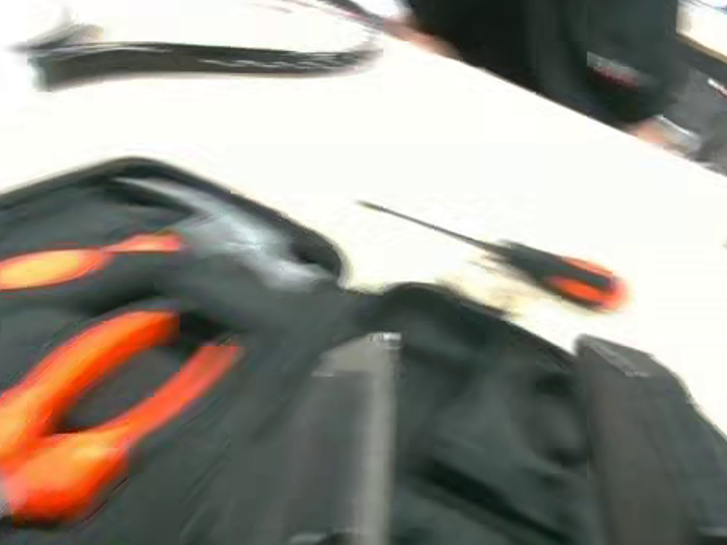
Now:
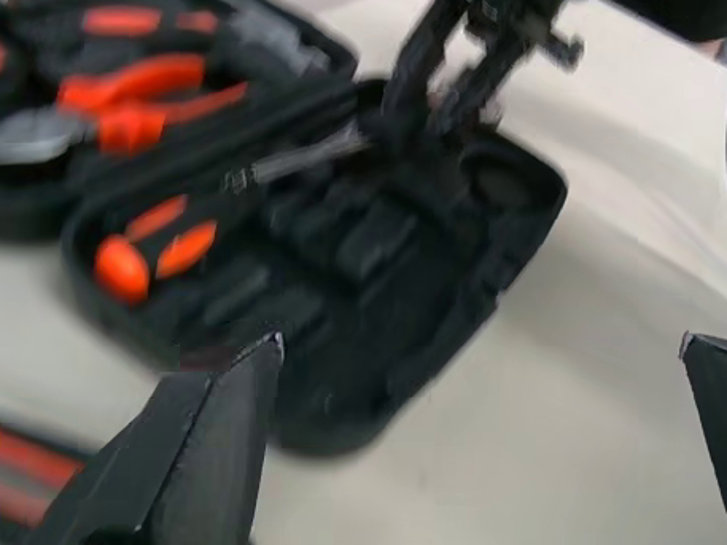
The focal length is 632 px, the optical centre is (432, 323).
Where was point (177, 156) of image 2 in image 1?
[150, 525]
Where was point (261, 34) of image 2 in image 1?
[232, 241]
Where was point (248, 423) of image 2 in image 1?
on the gripper
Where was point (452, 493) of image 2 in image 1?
out of view
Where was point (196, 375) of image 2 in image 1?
on the gripper
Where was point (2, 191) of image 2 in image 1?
out of view
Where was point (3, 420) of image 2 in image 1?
out of view
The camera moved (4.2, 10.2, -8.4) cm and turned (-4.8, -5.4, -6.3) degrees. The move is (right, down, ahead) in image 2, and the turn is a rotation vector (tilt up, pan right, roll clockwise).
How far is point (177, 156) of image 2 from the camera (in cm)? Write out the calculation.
Match in image 1: (150, 525)
Lens distortion: small
Corrected for the turn = (150, 525) rotated by (4.8, 5.4, 6.3) degrees = (207, 435)
Disparity in y = 435 − 156 = 279 px
Pixels from centre = 435 − 323 = 112 px
Depth = (focal length × move down − pixels from centre × move ahead) ÷ disparity = (632 × 10.2 − 112 × (-8.4)) ÷ 279 = (6446.4 − (-940.8)) ÷ 279 = 7387.2 ÷ 279 = 26.5 cm
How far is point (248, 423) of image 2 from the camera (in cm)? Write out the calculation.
Match in image 1: it moves with the camera, so can't triangulate
Depth ≈ 8.9 cm
